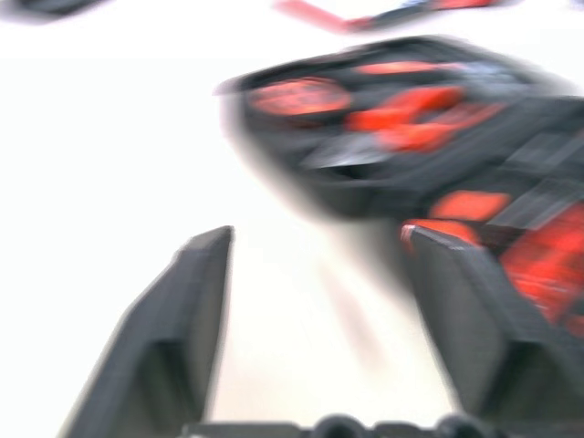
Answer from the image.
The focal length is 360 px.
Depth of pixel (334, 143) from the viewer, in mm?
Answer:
about 210 millimeters
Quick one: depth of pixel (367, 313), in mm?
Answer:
about 151 millimeters
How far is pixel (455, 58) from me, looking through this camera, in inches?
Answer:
about 11.3 inches
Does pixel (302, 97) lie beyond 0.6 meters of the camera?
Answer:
no
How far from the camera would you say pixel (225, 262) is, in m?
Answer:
about 0.095 meters
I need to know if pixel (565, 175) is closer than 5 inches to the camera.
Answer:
no
